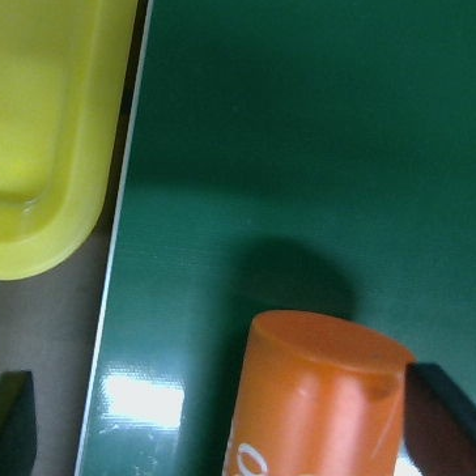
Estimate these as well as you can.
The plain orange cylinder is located 27 millimeters from the end effector's fingertips.
